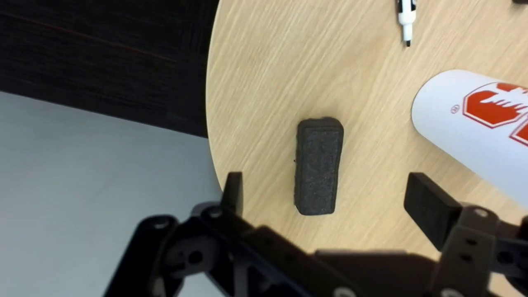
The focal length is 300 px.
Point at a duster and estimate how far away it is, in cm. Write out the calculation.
Position in the image: (319, 164)
Endpoints: (316, 215), (320, 118)
Apparent span = sqrt((320 - 316)^2 + (215 - 118)^2) = 97 px
Actual span: about 12.4 cm
Depth = focal length * actual span / apparent span = 300 * 12.4 / 97 = 38.4 cm
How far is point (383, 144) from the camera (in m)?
0.39
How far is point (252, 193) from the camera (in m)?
0.40
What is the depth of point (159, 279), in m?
0.09
